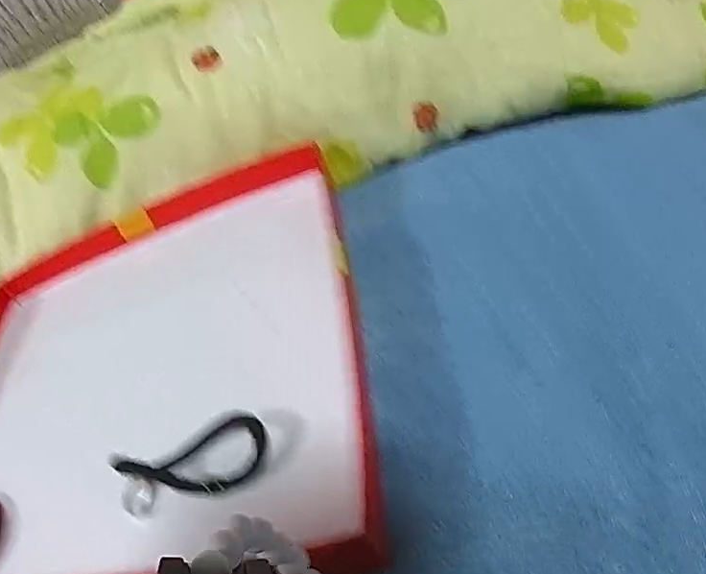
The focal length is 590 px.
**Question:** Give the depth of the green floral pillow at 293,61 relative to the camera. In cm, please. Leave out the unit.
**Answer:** 35.8

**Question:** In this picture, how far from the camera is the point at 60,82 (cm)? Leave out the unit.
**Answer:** 42.5

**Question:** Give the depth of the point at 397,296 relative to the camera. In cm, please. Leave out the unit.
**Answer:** 28.9

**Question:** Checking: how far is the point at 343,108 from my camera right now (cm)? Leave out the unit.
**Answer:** 36.1

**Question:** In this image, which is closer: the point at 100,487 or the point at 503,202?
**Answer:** point at 100,487

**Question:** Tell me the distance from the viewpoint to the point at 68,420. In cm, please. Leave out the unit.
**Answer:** 28.4

